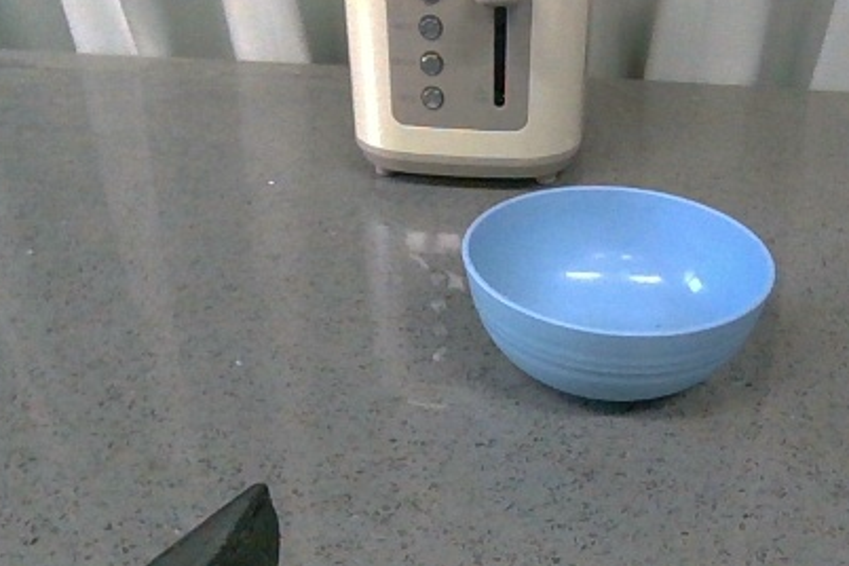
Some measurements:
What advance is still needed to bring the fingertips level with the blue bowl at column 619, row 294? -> Around 30.3 cm to go.
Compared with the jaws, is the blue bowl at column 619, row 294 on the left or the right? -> Right, I think.
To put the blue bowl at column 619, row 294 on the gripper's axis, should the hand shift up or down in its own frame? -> It's down.
